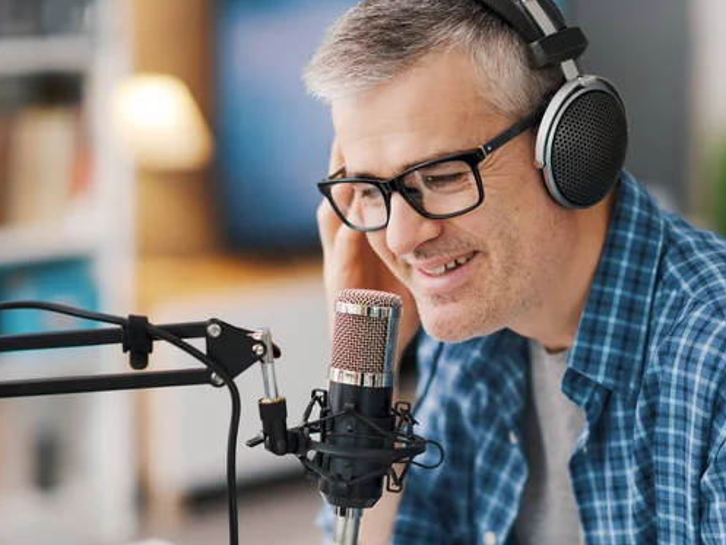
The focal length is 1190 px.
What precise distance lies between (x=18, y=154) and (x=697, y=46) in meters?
2.88

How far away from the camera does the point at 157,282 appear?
341cm

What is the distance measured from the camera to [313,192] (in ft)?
12.4

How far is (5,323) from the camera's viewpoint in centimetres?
300

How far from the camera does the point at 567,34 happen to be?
3.98ft

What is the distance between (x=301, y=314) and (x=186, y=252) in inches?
19.6

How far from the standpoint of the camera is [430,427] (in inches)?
59.4

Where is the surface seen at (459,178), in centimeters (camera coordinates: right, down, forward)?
(10, -9, 120)

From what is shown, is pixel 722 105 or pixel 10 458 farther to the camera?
pixel 722 105

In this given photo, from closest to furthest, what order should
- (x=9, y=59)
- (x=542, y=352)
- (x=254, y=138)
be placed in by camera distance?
1. (x=542, y=352)
2. (x=9, y=59)
3. (x=254, y=138)

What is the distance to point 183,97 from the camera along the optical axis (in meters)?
3.39

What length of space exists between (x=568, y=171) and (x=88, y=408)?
2.29 meters

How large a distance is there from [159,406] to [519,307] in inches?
85.4

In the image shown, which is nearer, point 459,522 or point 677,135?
point 459,522

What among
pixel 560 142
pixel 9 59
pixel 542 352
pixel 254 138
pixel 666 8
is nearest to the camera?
pixel 560 142

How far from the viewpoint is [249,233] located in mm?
3690

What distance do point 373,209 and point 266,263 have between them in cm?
247

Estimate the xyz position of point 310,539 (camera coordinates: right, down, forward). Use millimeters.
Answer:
(-139, 708, 3161)

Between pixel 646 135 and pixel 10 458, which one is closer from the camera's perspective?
pixel 10 458

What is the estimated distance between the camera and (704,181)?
189 inches

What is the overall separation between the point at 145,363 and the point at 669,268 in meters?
0.62

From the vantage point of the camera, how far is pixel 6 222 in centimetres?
304

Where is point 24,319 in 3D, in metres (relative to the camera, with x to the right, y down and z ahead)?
(-0.86, 0.12, 3.03)
